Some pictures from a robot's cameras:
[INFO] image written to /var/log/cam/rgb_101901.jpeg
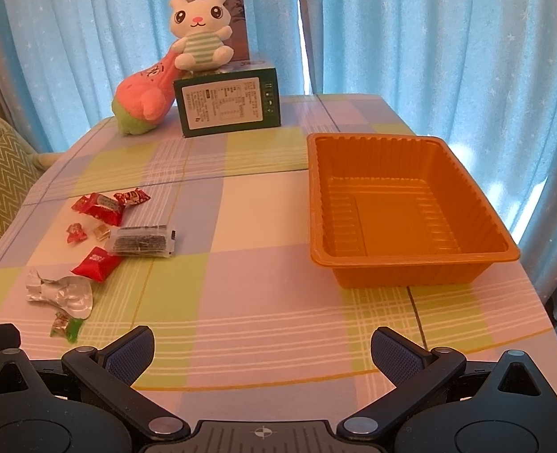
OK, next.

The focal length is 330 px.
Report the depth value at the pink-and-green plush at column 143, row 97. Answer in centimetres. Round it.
The pink-and-green plush at column 143, row 97 sits about 65 centimeters away.

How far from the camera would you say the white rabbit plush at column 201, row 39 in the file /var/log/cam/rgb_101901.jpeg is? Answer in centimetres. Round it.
Its depth is about 58 centimeters.

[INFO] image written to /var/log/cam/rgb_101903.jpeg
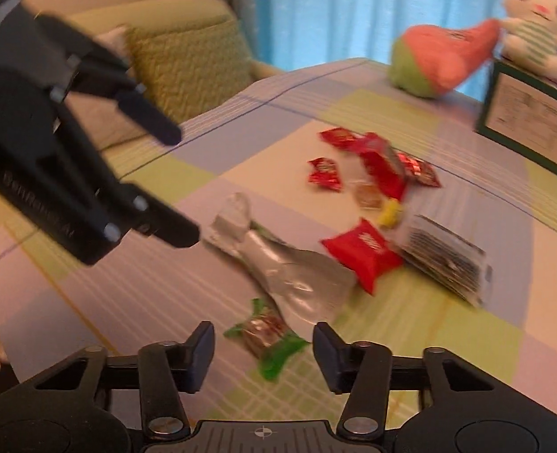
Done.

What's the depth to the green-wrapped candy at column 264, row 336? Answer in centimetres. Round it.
I'd estimate 17 centimeters.

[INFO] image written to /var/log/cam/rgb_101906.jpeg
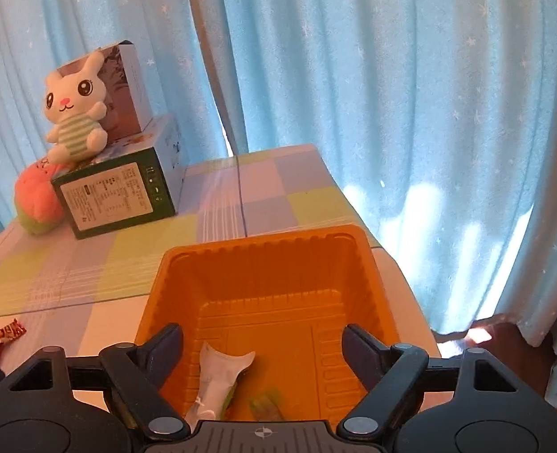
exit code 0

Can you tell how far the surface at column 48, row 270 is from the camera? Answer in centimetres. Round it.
Depth: 47 centimeters.

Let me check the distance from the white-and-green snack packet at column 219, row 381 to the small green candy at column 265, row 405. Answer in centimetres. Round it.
Around 5 centimeters, point to point.

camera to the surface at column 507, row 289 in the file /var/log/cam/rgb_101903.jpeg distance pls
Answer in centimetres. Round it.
22 centimeters or so.

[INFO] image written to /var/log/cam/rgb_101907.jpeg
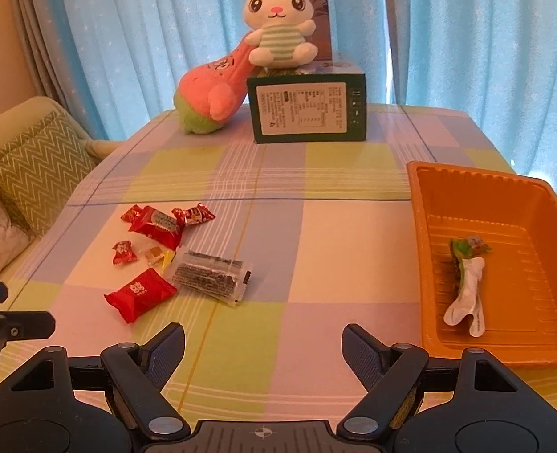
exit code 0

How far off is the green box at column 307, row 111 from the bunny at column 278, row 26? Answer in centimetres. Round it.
Best guess: 16 centimeters.

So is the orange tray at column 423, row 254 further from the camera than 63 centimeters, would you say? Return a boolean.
false

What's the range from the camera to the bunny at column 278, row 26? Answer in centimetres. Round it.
That's 50 centimeters.

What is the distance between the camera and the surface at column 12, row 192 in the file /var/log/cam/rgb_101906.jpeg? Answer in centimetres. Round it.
105 centimeters from the camera.

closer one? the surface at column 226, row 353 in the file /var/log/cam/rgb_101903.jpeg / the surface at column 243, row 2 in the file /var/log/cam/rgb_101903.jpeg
Closer: the surface at column 226, row 353 in the file /var/log/cam/rgb_101903.jpeg

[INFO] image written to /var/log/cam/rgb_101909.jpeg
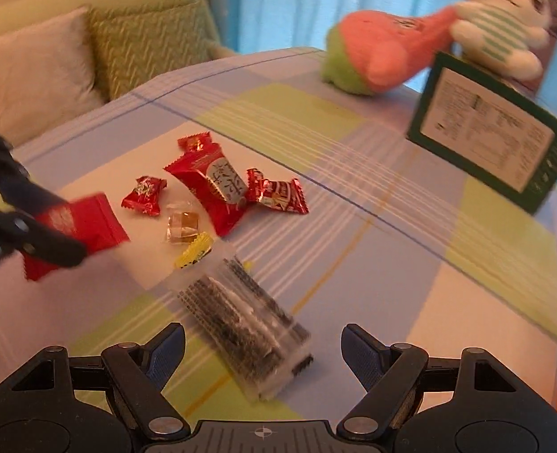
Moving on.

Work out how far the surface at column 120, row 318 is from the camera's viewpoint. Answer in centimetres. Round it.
Roughly 18 centimeters from the viewpoint.

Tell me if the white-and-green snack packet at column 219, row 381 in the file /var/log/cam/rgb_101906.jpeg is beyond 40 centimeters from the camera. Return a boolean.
false

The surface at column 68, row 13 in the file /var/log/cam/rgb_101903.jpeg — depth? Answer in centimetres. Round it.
Maybe 91 centimeters.

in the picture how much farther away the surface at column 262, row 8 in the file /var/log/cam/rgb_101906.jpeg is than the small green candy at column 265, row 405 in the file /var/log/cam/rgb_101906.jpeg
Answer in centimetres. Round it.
38 centimeters farther.

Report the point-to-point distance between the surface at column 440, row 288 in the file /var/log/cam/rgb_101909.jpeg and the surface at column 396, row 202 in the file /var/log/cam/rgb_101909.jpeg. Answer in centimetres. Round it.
Around 10 centimeters.

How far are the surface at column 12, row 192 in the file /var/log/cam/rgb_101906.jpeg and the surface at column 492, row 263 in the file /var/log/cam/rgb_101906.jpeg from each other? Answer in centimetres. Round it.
They're about 175 centimeters apart.

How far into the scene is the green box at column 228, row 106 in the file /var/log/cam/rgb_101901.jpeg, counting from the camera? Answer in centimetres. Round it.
Around 64 centimeters.

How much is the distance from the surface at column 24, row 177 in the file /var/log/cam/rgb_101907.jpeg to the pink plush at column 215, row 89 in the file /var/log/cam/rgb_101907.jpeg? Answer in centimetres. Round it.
Somewhere around 86 centimeters.

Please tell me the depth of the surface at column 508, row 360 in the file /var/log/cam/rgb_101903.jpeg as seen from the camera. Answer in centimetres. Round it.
About 18 centimeters from the camera.

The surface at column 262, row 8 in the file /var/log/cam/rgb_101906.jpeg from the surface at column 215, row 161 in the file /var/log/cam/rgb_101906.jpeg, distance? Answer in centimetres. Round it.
Around 38 centimeters.

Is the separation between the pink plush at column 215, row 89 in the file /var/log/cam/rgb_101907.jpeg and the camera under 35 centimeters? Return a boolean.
false

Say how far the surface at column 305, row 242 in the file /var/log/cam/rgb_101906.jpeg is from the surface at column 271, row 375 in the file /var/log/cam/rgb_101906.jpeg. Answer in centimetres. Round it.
Close to 14 centimeters.

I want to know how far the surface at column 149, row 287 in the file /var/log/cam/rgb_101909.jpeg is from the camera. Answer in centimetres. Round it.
It's 20 centimeters away.

